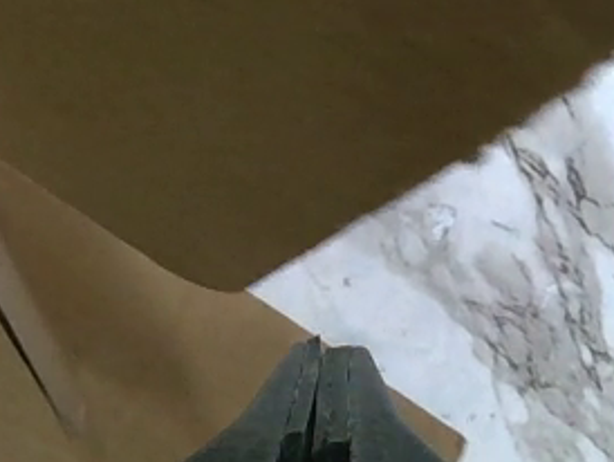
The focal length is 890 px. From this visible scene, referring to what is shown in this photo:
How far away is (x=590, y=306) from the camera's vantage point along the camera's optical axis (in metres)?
0.27

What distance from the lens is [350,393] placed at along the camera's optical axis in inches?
4.55

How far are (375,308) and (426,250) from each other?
0.02m

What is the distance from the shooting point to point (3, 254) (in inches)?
7.38

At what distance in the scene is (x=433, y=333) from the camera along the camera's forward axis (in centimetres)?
25.2

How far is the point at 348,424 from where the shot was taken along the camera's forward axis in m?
0.10

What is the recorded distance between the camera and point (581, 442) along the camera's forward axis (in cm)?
25.7

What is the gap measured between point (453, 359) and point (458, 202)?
0.05m

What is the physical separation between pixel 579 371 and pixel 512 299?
30 mm

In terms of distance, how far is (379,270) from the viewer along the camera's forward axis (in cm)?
25.1

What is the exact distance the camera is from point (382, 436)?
100mm

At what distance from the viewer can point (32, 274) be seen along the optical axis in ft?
0.62

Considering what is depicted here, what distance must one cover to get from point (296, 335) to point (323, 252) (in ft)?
0.19

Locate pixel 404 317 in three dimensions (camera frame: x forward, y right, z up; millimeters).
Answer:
(251, 28, -25)

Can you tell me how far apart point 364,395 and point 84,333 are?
0.09 meters

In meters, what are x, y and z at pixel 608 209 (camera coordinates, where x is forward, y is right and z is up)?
(0.272, 0.095, 0.007)

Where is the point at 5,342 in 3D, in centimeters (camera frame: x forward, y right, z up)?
(18.7, -6.2, -2.3)

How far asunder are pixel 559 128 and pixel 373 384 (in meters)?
0.18
